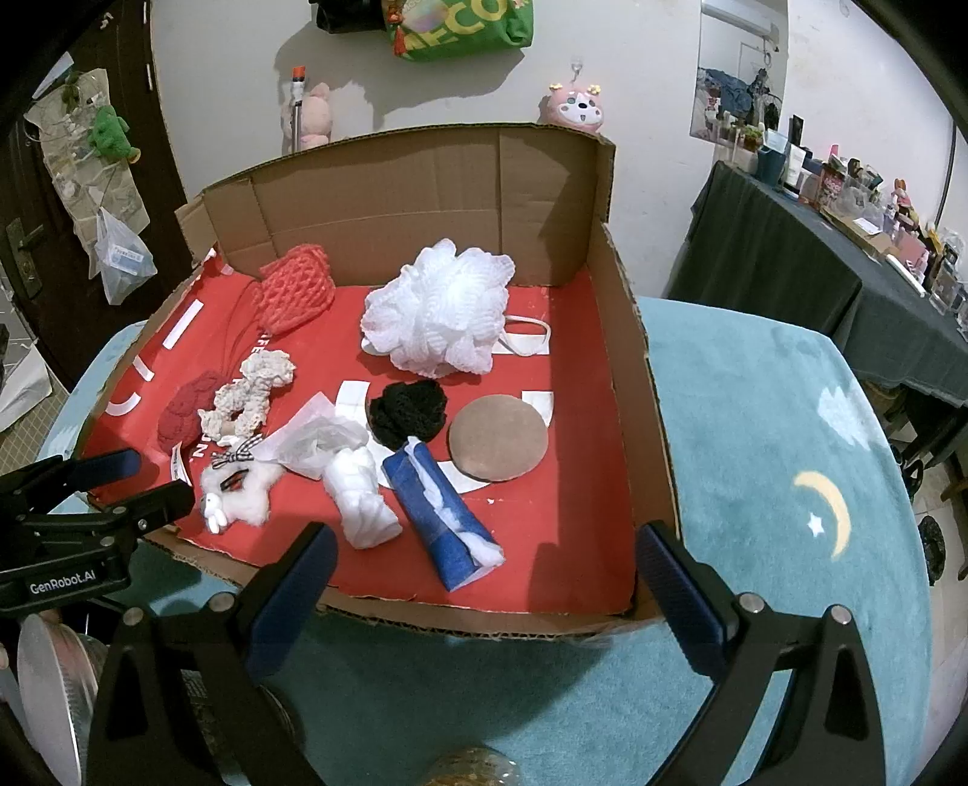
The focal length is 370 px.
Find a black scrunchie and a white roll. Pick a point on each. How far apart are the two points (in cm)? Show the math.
Black scrunchie: pixel (408, 412), depth: about 18.5 cm
White roll: pixel (359, 502), depth: about 16.3 cm
Gap across the image: about 4.7 cm
Depth gap = 18.5 - 16.3 = 2.2 cm
Distance = sqrt(gap across the image^2 + depth gap^2) = sqrt(4.7^2 + 2.2^2) = 5.2 cm
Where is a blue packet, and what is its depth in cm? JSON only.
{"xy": [441, 514], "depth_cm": 16.3}
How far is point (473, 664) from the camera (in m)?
0.138
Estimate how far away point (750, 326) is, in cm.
27.6
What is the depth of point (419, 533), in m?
0.168
